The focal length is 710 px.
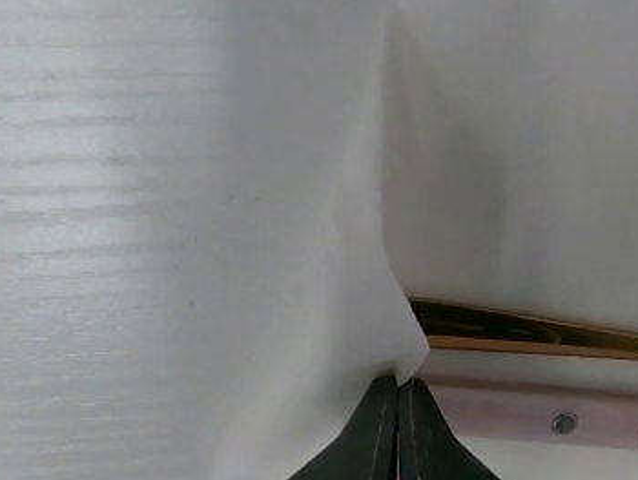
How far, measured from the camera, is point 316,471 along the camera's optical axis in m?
0.093

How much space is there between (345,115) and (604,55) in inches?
2.04

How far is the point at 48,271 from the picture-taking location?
0.152 metres

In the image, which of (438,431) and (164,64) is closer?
(438,431)

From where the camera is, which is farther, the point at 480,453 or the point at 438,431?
the point at 480,453

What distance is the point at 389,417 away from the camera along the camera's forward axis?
0.116 meters

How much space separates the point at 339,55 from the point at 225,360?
0.069m

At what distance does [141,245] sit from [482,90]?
0.246 ft

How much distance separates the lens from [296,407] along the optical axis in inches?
6.34

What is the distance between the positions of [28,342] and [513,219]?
106 millimetres

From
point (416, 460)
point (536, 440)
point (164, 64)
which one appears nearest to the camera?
point (416, 460)

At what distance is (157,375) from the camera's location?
0.159 metres

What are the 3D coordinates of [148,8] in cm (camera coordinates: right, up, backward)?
(-3.0, 4.1, -13.6)

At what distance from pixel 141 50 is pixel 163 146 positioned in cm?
1.8

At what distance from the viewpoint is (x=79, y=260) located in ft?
0.497

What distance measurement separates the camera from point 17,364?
159mm

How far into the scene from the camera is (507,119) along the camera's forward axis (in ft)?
0.463

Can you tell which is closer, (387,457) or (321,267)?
(387,457)

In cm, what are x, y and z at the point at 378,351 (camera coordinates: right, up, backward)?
(1.3, -2.4, -15.4)

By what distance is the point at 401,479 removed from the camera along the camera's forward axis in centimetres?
9.3

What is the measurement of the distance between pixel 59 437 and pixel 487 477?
11.2cm

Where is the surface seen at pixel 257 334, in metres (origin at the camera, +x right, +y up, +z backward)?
(-0.013, -0.021, -0.156)

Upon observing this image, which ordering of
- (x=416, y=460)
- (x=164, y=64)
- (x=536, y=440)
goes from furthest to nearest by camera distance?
1. (x=536, y=440)
2. (x=164, y=64)
3. (x=416, y=460)
